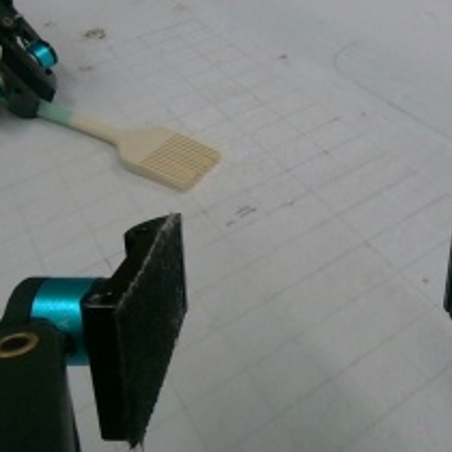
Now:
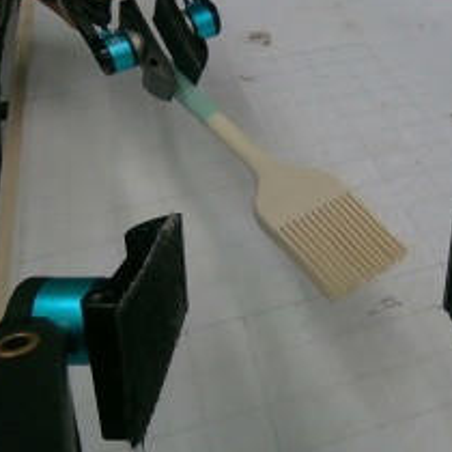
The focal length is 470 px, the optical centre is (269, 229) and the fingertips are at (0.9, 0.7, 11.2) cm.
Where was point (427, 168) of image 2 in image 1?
[264, 101]
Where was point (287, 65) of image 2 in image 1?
[124, 50]
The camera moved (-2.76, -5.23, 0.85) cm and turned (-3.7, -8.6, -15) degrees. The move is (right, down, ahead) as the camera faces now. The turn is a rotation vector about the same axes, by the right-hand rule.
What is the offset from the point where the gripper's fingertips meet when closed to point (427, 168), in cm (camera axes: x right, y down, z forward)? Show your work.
In image 1: (264, 101)
Lens distortion: small
With the camera's turn undone = (264, 101) rotated by (3.7, 8.6, 15) degrees = (374, 78)
Disparity in y = 78 - 168 = -90 px
Pixels from centre = 78 - 229 = -151 px
Depth = (focal length * move down - pixels from centre * move ahead) / disparity = (470 * (-5.23) - (-151) * 0.85) / (-90) = (-2458.1 - (-128.35)) / (-90) = -2329.75 / (-90) = 25.9 cm
Right of the camera = (x - centre x) * depth / focal length = (427 - 269) * 25.9 / 470 = 8.7 cm
Down from the camera = (y - centre y) * depth / focal length = (168 - 229) * 25.9 / 470 = -3.4 cm
Offset = (right, down, depth) - fingertips = (8.7, -3.4, 25.9) - (0.9, 0.7, 11.2) = (7.8, -4.1, 14.7) cm
Would the fingertips close on that exact spot? no
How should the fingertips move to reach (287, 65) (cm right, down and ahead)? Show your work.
In image 1: (124, 50)
Lens distortion: small
With the camera's turn undone = (124, 50) rotated by (3.7, 8.6, 15) degrees = (249, -3)
Disparity in y = -3 - 65 = -68 px
Pixels from centre = -3 - 229 = -232 px
Depth = (focal length * move down - pixels from centre * move ahead) / disparity = (470 * (-5.23) - (-232) * 0.85) / (-68) = (-2458.1 - (-197.2)) / (-68) = -2260.9 / (-68) = 33.2 cm
Right of the camera = (x - centre x) * depth / focal length = (287 - 269) * 33.2 / 470 = 1.3 cm
Down from the camera = (y - centre y) * depth / focal length = (65 - 229) * 33.2 / 470 = -11.6 cm
Offset = (right, down, depth) - fingertips = (1.3, -11.6, 33.2) - (0.9, 0.7, 11.2) = (0.4, -12.3, 22.0) cm
Would the fingertips close on that exact spot? no
